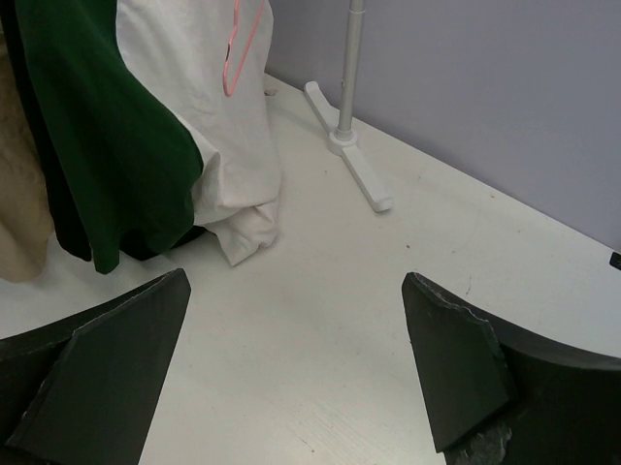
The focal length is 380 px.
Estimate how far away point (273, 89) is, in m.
0.85
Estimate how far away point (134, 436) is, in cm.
10.7
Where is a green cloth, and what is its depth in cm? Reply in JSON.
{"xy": [130, 160], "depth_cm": 39.9}
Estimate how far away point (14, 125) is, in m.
0.43
